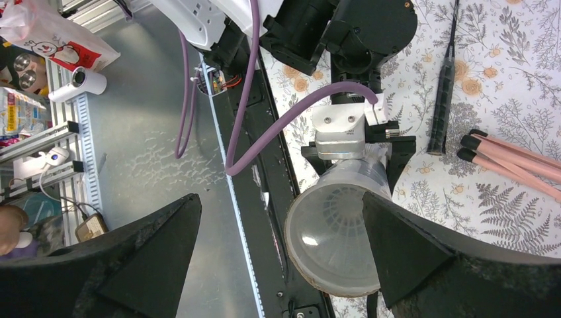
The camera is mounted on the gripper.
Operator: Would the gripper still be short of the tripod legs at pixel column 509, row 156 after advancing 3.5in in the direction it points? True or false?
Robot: true
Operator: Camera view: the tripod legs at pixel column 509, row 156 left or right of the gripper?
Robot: right
